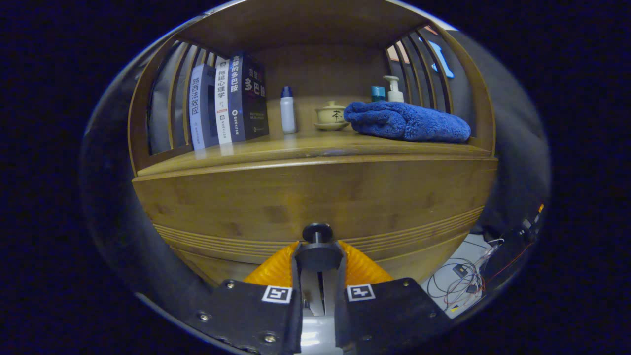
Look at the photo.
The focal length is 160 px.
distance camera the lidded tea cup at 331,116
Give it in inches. ~12.8 inches
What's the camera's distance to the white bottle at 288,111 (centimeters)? ~32.9 centimeters
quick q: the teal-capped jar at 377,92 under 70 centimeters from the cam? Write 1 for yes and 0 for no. 1
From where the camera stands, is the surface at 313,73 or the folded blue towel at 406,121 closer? the folded blue towel at 406,121
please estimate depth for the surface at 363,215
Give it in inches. ~5.5 inches
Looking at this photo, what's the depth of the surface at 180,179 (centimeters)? ~11.6 centimeters
